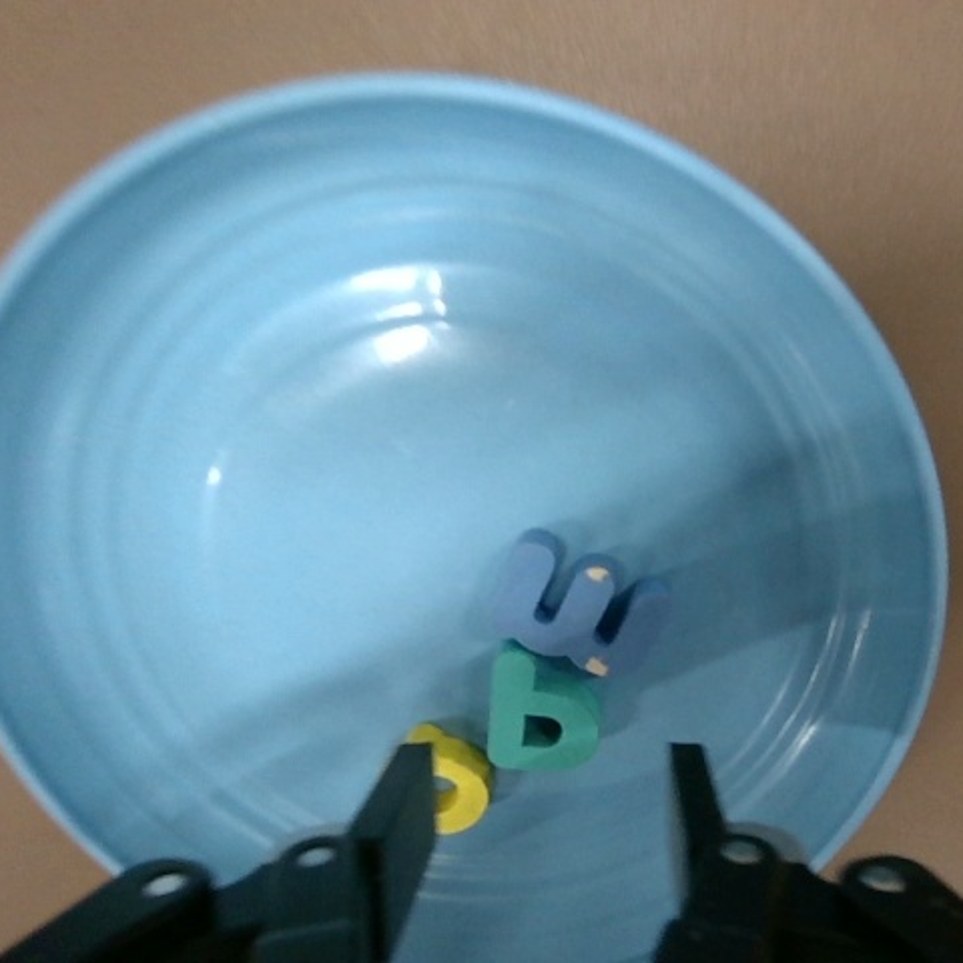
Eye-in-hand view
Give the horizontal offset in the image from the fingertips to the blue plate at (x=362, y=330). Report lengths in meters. Left 0.037 meters
